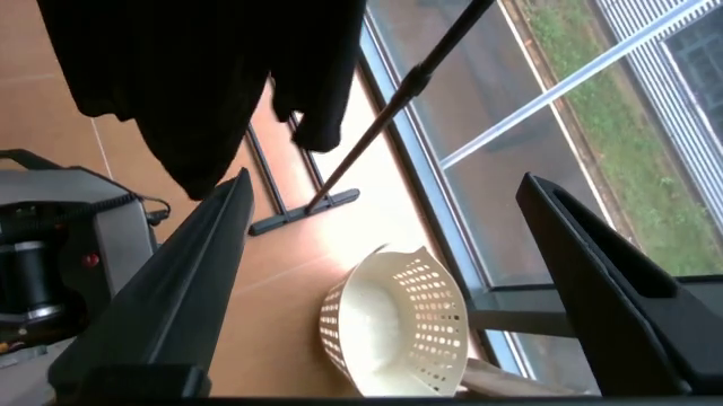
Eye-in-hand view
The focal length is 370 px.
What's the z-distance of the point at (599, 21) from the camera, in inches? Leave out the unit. 32.9
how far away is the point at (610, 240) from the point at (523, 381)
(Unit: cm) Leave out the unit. 102.1
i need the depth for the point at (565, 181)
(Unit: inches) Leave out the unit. 39.6
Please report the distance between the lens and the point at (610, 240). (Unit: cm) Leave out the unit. 15.1
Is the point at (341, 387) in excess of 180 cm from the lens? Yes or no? no
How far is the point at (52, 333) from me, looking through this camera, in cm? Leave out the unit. 77.7
